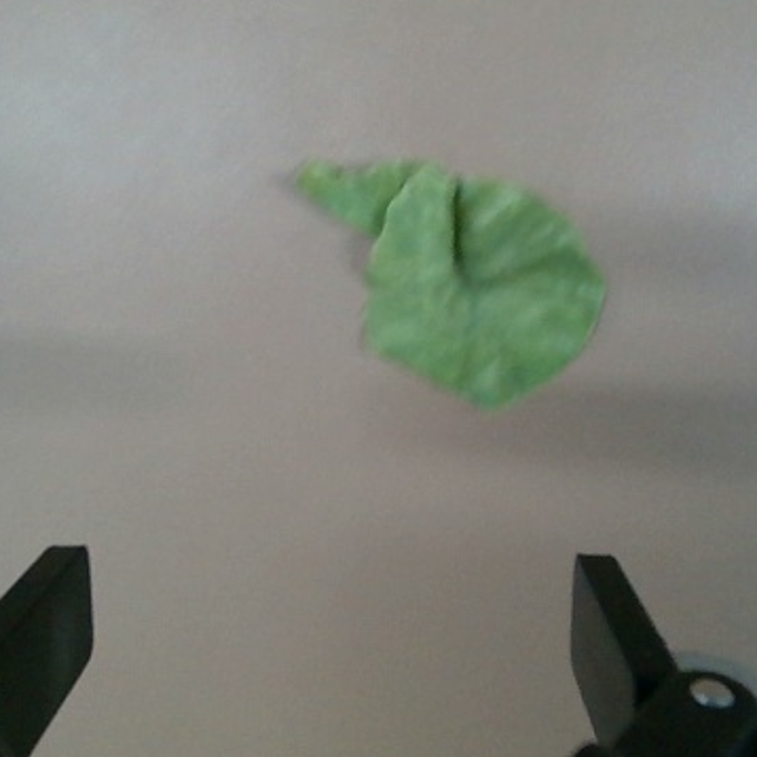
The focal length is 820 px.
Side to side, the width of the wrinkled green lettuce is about 9 centimeters.
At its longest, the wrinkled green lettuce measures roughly 14 centimeters.
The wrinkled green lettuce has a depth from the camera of 38 centimeters.
